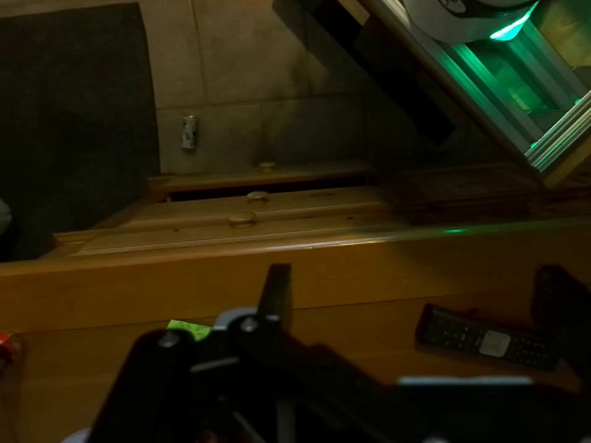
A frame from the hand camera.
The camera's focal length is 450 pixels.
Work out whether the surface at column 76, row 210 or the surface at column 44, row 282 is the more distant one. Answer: surface at column 76, row 210
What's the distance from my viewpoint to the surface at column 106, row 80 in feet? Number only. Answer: 4.5
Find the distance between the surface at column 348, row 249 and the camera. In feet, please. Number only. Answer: 1.8
